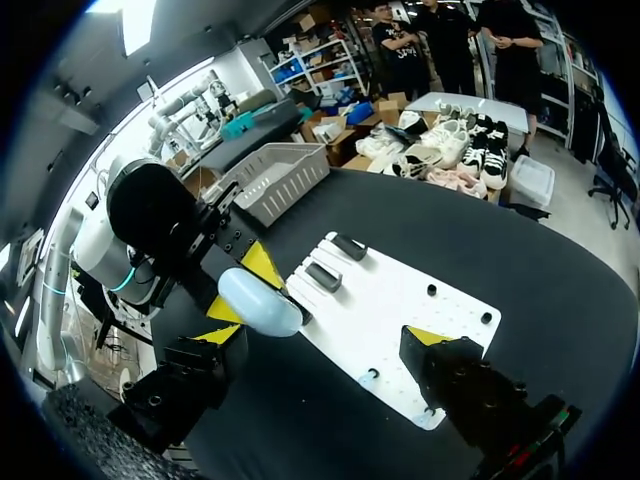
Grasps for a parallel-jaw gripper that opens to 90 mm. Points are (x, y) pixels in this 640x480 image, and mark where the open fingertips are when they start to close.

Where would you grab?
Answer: [[341, 260], [360, 241]]

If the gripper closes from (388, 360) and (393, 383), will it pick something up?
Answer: No

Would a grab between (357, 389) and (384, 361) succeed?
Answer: Yes

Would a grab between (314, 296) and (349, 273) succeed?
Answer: No

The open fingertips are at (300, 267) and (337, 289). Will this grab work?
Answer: No

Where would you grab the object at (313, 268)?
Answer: [[319, 293], [334, 270]]

